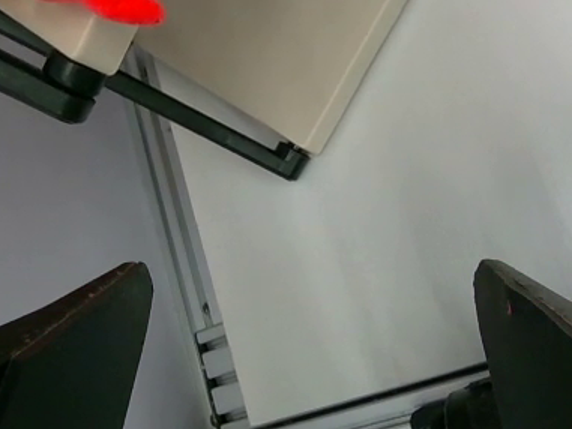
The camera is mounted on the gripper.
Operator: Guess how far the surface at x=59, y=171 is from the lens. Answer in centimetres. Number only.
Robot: 49.5
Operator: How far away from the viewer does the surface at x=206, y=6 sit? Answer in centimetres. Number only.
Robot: 47.0
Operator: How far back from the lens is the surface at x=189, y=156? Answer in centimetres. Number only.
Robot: 50.1
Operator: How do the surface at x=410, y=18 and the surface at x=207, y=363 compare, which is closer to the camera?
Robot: surface at x=410, y=18
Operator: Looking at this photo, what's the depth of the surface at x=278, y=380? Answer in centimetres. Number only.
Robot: 44.0
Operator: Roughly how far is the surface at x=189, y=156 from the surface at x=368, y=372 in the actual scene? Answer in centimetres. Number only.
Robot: 23.1
